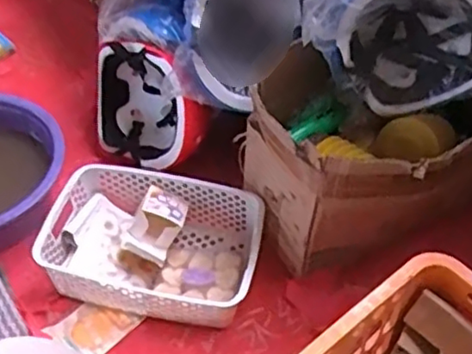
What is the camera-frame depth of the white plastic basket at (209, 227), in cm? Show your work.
Edges: (42, 224), (256, 267)
Real size across the view ~ 31.7 cm
Size in pixels = sqrt((256 - 42)**2 + (267 - 224)**2) = 218 px
Focal length ~ 630 px
Depth = focal length * real size / size in pixels = 630 * 31.7 / 218 = 91.6 cm
